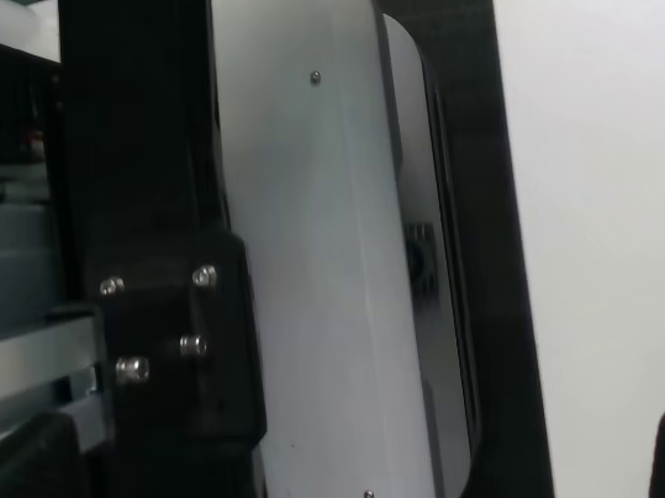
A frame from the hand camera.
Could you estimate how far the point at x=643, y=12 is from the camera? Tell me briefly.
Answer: It's about 28.6 cm away.
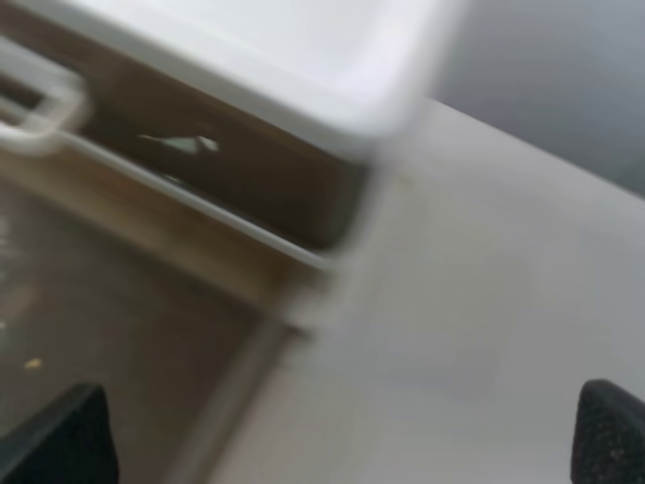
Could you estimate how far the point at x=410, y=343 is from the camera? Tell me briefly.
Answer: It's about 47.9 cm away.
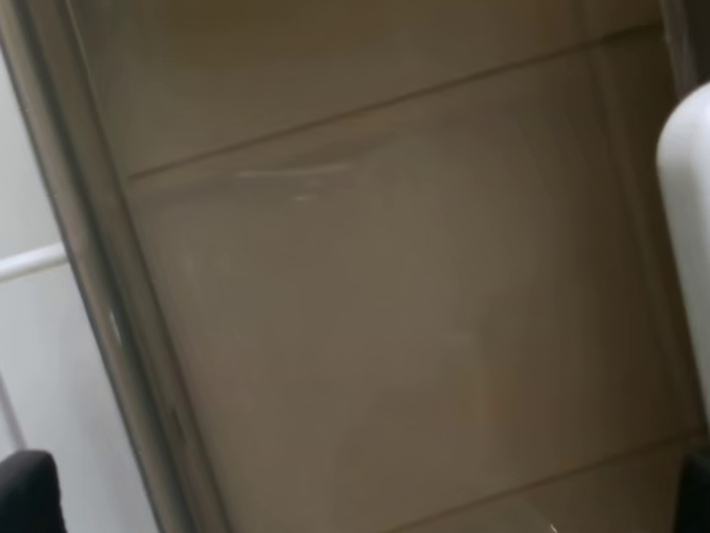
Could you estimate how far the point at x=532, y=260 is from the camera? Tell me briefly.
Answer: It's about 26.3 cm away.
